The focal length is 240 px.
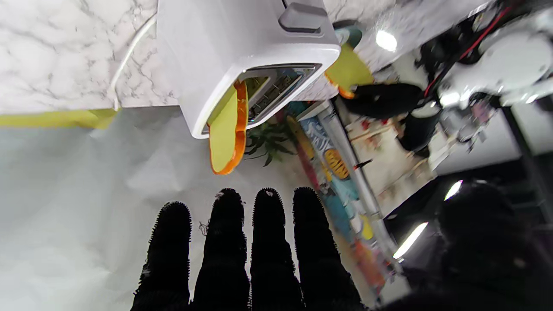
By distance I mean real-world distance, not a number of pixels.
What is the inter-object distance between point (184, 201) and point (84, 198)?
0.926 ft

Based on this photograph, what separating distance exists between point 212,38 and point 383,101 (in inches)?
14.60

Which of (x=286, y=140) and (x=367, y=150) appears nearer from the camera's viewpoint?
(x=286, y=140)

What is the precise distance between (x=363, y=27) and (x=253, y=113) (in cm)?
41.4

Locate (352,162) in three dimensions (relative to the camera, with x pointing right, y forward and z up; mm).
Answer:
(491, 1416, -28)

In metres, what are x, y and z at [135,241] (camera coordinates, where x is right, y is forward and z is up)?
(-0.406, 0.708, -0.252)

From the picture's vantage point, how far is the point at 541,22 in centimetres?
29.4

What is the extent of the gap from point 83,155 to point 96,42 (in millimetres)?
477

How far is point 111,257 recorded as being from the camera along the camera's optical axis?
660 millimetres

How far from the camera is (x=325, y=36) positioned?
0.731 feet

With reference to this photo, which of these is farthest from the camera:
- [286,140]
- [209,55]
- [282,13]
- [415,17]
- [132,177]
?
[286,140]

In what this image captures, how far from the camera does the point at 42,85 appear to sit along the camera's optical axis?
0.361 metres

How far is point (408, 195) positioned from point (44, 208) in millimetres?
3596

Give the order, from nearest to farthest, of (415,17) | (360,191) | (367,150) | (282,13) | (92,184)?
(282,13), (415,17), (92,184), (360,191), (367,150)

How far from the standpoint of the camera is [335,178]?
4.226ft

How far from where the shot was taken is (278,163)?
1.103 meters

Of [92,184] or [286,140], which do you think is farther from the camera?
[286,140]

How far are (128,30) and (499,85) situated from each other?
21.34 inches

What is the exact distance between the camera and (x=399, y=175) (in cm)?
321.8

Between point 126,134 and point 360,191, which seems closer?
point 126,134

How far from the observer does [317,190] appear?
1201 millimetres

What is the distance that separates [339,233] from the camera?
1.150 m

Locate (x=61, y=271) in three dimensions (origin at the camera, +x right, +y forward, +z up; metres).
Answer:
(-0.500, 0.557, -0.273)
